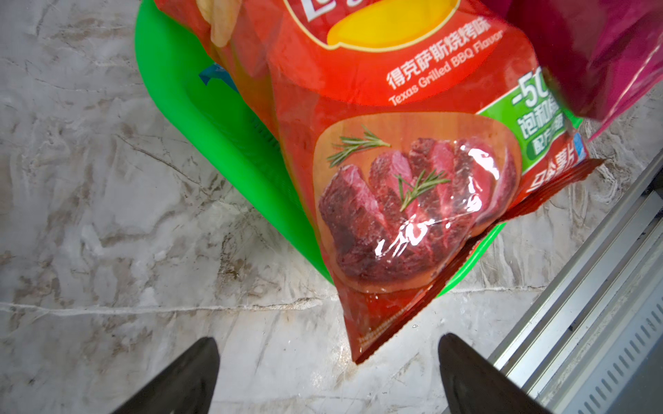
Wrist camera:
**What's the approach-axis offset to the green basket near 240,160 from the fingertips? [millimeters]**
78 millimeters ahead.

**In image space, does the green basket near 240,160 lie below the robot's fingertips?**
No.

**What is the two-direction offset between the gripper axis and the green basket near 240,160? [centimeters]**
The gripper should go 5.4 centimeters left and 5.1 centimeters up.

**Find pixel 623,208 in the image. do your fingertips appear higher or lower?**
In the image, the fingertips appear lower than pixel 623,208.

